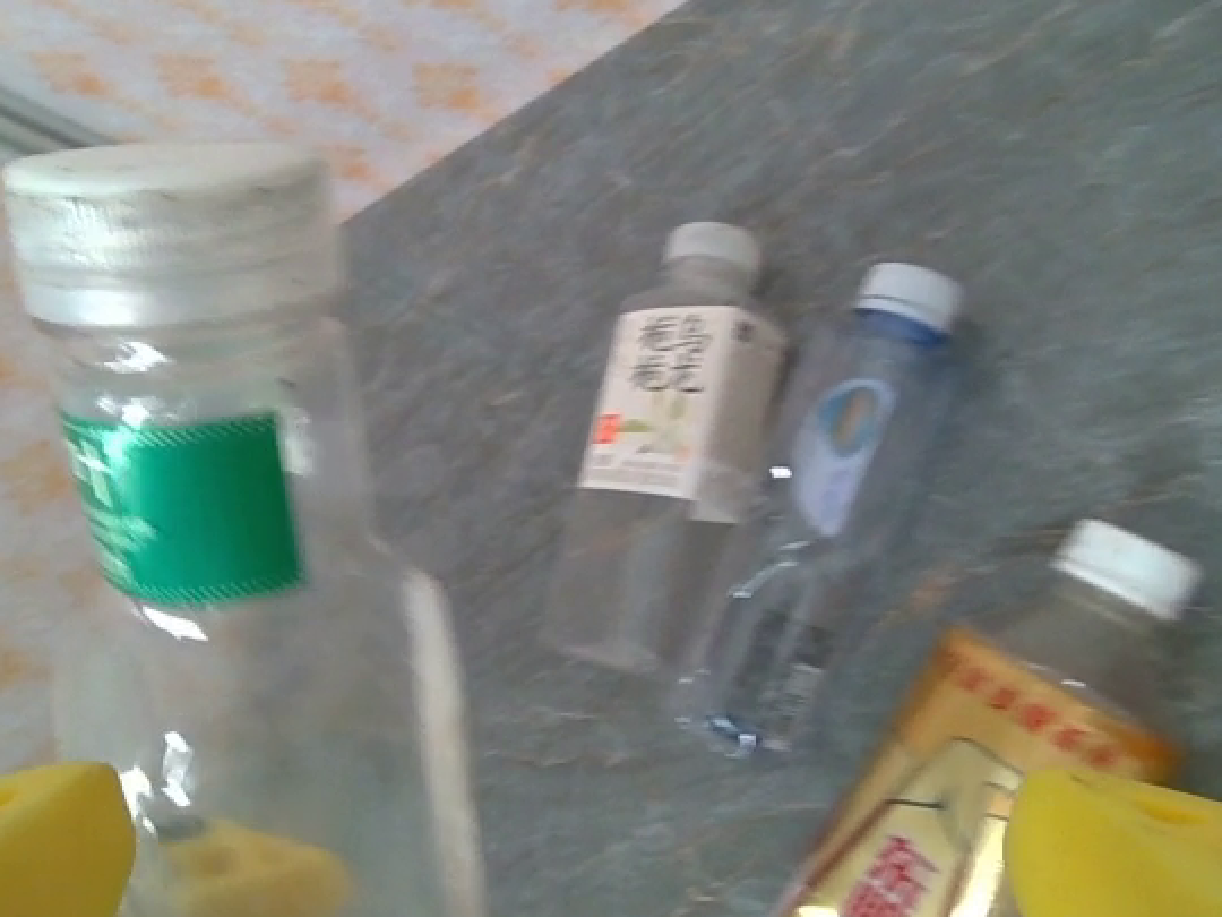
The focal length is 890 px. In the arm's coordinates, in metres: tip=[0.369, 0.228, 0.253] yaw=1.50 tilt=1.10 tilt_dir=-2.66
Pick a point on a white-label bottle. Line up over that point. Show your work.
White-label bottle: pixel (670, 401)
Where the gripper would land: (1180, 834)
Gap right in the picture ≈ -0.127 m
Gap up in the picture ≈ 0.163 m
Picture right, in the arm's axes = (cos(yaw), sin(yaw)) = (cos(1.50), sin(1.50)) = (0.071, 0.997)
Picture up, in the arm's axes = (-sin(yaw), cos(yaw)) = (-0.997, 0.071)
Move = gap right × picture right + gap up × picture up = -0.127 × (0.071, 0.997) + 0.163 × (-0.997, 0.071) = (-0.172, -0.115) m
New position = tip + move = (0.369, 0.228) + (-0.172, -0.115) = (0.197, 0.113) m
Length of the move = √((-0.172)² + (-0.115)²) = 0.207 m
Already lined up (within 0.02 m)? 0.207 ≥ 0.02, so no
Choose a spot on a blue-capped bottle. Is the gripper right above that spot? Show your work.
Blue-capped bottle: pixel (840, 469)
Where the gripper would land: (1180, 834)
Gap right in the picture ≈ -0.061 m
Gap up in the picture ≈ 0.116 m
Picture right, in the arm's axes = (cos(yaw), sin(yaw)) = (cos(1.50), sin(1.50)) = (0.071, 0.997)
Picture up, in the arm's axes = (-sin(yaw), cos(yaw)) = (-0.997, 0.071)
Move = gap right × picture right + gap up × picture up = -0.061 × (0.071, 0.997) + 0.116 × (-0.997, 0.071) = (-0.120, -0.053) m
New position = tip + move = (0.369, 0.228) + (-0.120, -0.053) = (0.249, 0.175) m
Length of the move = √((-0.120)² + (-0.053)²) = 0.131 m
Lined up (within 0.02 m)? 0.131 ≥ 0.02, so no
